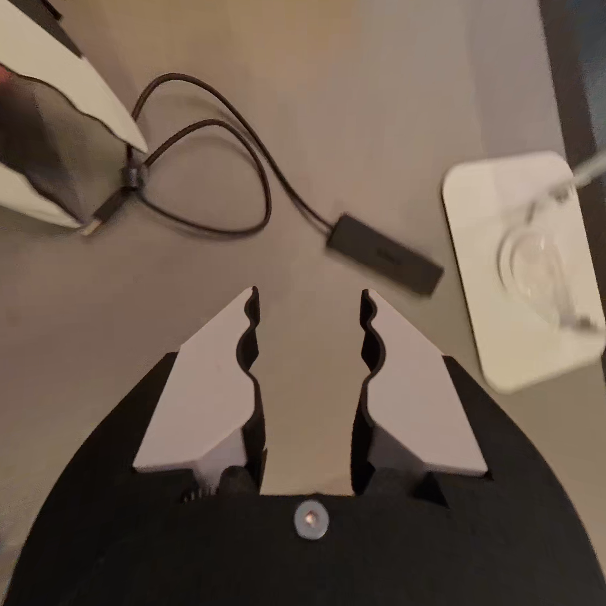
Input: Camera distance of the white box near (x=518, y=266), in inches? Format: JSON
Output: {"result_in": 11.4}
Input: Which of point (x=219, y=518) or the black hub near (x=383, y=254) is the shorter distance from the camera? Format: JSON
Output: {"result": "point (x=219, y=518)"}
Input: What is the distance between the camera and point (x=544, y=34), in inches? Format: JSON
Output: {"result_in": 13.2}
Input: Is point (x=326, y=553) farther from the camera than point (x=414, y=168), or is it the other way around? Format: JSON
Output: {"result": "point (x=414, y=168)"}
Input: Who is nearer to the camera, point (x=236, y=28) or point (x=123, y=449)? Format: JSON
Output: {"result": "point (x=123, y=449)"}
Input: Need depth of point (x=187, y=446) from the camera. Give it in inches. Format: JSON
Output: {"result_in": 2.5}
